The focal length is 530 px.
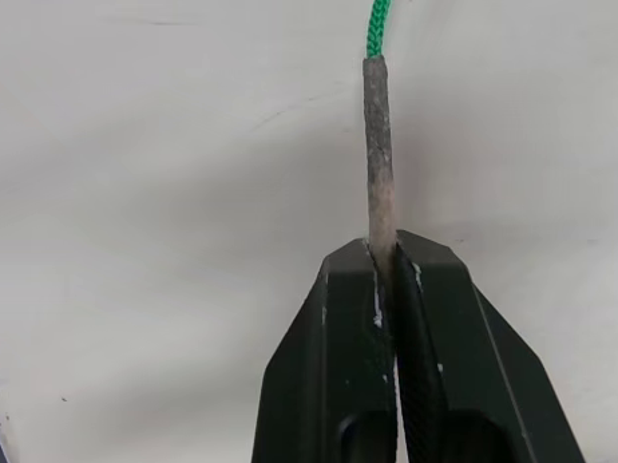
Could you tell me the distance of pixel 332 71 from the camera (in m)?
0.100

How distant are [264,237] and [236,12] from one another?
4.5 centimetres

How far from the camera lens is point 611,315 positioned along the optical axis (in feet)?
0.325

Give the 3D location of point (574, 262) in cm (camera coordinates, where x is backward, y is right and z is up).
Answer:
(-9.9, 5.1, -0.6)

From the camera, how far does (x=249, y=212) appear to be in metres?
0.105

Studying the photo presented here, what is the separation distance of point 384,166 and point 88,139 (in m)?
0.060

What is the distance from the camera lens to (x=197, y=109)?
0.342 feet

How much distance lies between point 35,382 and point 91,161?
4.7cm

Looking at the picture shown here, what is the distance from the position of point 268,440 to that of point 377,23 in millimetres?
76

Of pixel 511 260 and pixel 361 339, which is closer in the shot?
pixel 361 339

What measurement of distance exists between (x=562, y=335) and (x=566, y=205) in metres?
0.025

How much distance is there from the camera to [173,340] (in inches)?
4.33

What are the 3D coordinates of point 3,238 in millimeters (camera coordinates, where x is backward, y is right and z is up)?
(-108, -62, -1)

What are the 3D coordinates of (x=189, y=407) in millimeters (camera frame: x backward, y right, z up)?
(-111, -25, -37)

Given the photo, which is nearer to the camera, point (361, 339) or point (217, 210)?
point (361, 339)

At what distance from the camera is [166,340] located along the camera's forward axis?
0.361 feet

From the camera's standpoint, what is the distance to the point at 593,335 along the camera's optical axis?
0.099 metres

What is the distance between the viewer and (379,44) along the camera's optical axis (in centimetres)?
9.8

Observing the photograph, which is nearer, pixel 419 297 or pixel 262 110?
pixel 419 297

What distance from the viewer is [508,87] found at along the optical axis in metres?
0.098

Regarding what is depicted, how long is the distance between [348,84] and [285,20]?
0.018 metres
